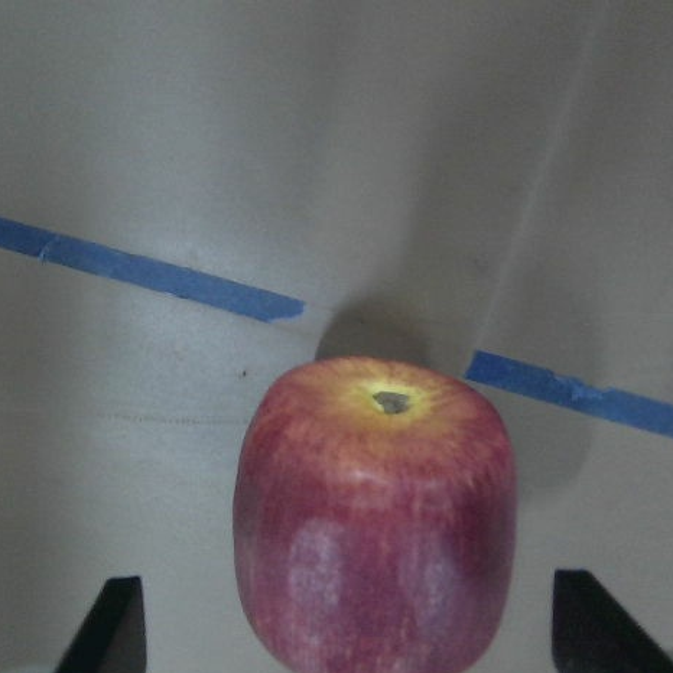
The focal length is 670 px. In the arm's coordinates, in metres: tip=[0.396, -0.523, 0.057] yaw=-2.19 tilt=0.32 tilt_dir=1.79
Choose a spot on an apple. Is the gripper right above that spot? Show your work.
Apple: at (376, 522)
Where the gripper would land: (344, 588)
Error right in the picture ≈ 0.009 m
Error up in the picture ≈ 0.026 m
Picture right, in the arm's axes = (cos(yaw), sin(yaw)) = (cos(-2.19), sin(-2.19)) = (-0.580, -0.814)
Picture up, in the arm's axes = (-sin(yaw), cos(yaw)) = (0.814, -0.580)
Move = error right * picture right + error up * picture up = 0.009 * (-0.580, -0.814) + 0.026 * (0.814, -0.580) = (0.016, -0.022) m
Goal = tip + move = (0.396, -0.523) + (0.016, -0.022) = (0.412, -0.545) m
Distance to move = sqrt(0.016^2 + (-0.022)^2) = 0.027 m
Lined up (within 0.02 m)? 0.027 >= 0.02, so no
